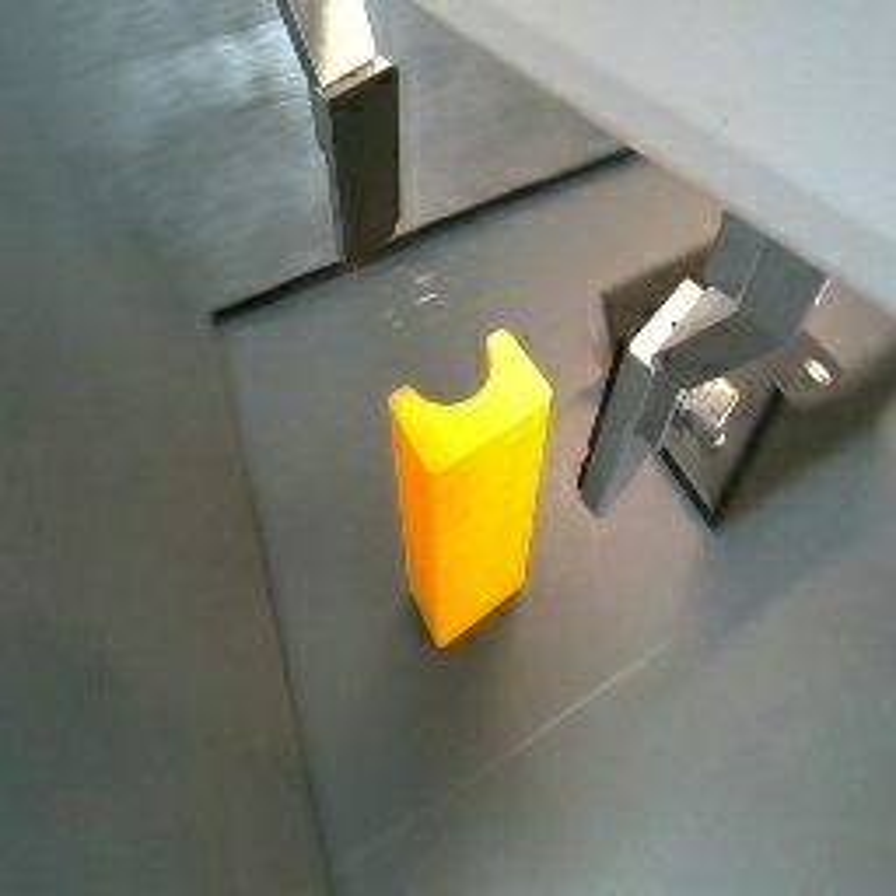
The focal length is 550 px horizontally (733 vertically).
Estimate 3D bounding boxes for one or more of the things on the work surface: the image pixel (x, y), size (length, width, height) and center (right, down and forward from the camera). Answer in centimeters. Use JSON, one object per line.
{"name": "yellow plastic block", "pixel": [467, 474], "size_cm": [5.0, 3.1, 10.0], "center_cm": [0.8, 2.1, 21.9]}

